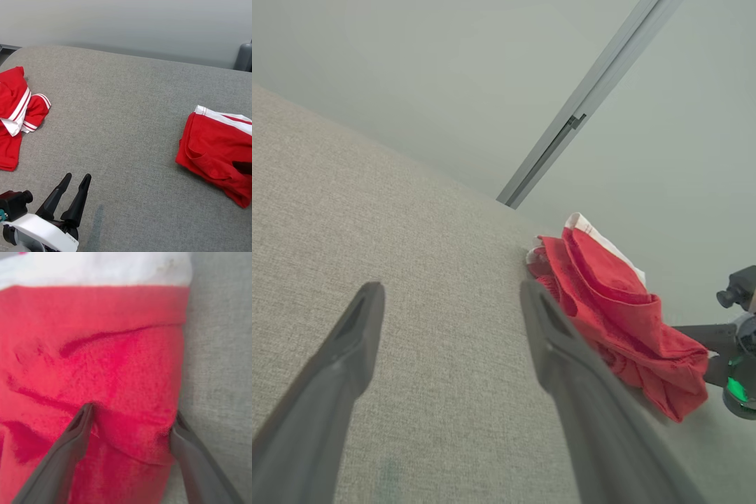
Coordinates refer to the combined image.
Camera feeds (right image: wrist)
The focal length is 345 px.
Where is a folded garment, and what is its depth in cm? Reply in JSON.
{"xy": [614, 300], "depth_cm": 29.0}
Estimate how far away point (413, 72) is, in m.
0.622
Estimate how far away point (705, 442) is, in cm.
31.0
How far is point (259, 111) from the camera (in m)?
0.320
